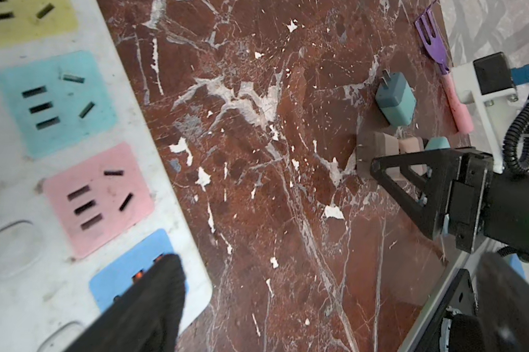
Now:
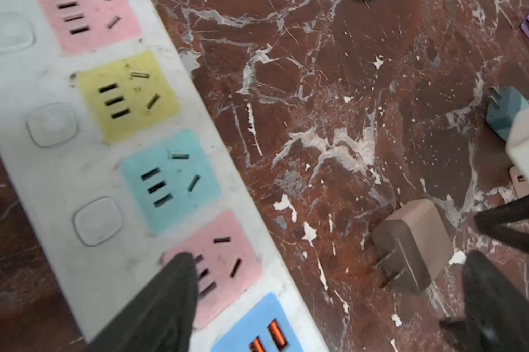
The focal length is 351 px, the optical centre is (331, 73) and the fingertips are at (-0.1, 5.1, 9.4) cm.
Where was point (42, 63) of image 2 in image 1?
out of view
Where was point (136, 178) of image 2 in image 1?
[16, 94]
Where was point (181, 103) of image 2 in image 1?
[80, 21]
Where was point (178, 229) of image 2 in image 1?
[63, 156]
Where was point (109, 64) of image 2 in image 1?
out of view
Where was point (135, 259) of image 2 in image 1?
[5, 182]
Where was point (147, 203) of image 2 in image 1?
[27, 123]
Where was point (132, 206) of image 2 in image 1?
[7, 124]
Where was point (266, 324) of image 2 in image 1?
[153, 258]
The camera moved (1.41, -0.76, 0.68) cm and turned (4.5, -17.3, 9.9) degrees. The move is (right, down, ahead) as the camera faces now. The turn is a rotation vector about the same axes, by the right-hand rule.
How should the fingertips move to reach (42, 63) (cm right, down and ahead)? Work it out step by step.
Match in image 1: out of view, so can't triangulate
Depth ≈ 15.2 cm
Right of the camera = (x - centre x) × depth / focal length = (42 - 331) × 15.2 / 351 = -12.5 cm
Down from the camera = (y - centre y) × depth / focal length = (63 - 73) × 15.2 / 351 = -0.4 cm
Offset = (right, down, depth) - fingertips = (-12.5, -0.4, 15.2) - (-0.1, 5.1, 9.4) = (-12.4, -5.5, 5.8) cm
If I closed now, would that point be between the fingertips? no
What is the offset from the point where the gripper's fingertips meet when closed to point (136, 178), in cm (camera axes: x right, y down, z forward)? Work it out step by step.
Match in image 1: (16, 94)
Lens distortion: small
Without the rotation = (16, 94) rotated by (-4.5, 17.3, -9.9) degrees = (176, 152)
Parallax in x = 176 - 136 = 40 px
Pixels from centre = 176 - 331 = -155 px
Depth = (focal length × move right - pixels from centre × move ahead) / parallax = (351 × 1.41 - (-155) × 0.68) / 40 = (494.91 - (-105.4)) / 40 = 600.31 / 40 = 15.0 cm
Right of the camera ≈ -8.3 cm
Down from the camera ≈ 4.2 cm
Offset = (right, down, depth) - fingertips = (-8.3, 4.2, 15.0) - (-0.1, 5.1, 9.4) = (-8.2, -0.9, 5.6) cm
If I closed now, would that point be between the fingertips? no
